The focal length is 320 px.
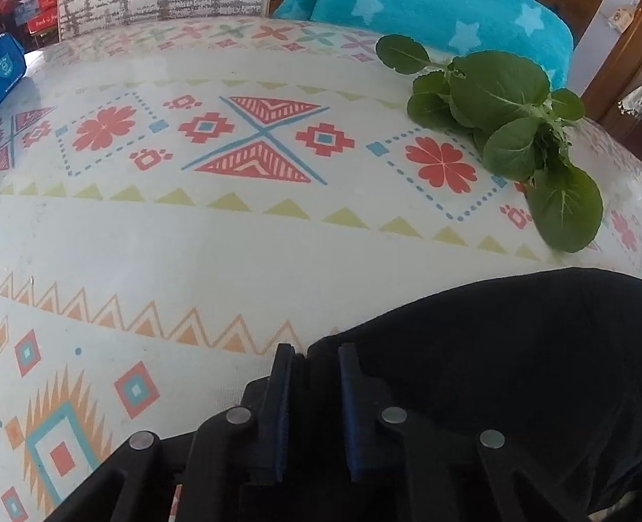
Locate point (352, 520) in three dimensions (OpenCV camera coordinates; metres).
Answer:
(0.013, 0.099, 0.092)

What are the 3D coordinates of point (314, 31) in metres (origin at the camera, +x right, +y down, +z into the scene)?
(-0.006, -0.259, 0.293)

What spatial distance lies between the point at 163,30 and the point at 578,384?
1.658ft

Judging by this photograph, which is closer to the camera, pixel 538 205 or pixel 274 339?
pixel 274 339

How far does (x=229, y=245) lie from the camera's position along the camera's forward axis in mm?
153

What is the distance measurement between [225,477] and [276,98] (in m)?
0.23

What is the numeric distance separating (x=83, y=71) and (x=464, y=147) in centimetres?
38.3

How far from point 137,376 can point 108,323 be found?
3.1 cm

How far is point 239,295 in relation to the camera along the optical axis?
142 millimetres

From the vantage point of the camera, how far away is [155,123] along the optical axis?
19.0cm

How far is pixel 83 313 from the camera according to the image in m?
0.12

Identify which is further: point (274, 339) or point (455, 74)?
point (455, 74)

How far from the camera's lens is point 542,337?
143 mm

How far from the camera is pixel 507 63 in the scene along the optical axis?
0.16 m

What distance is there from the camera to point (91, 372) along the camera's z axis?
112 mm

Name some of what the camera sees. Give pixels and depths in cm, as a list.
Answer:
- black pants [550,372]: 13.5 cm

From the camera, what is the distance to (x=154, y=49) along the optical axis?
0.25 metres

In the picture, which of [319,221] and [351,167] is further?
[351,167]
